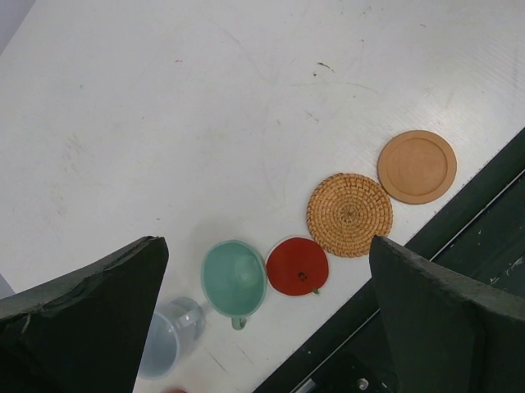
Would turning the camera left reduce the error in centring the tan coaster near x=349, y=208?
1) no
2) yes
1) no
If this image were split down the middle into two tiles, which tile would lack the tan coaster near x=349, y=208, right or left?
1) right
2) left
2) left
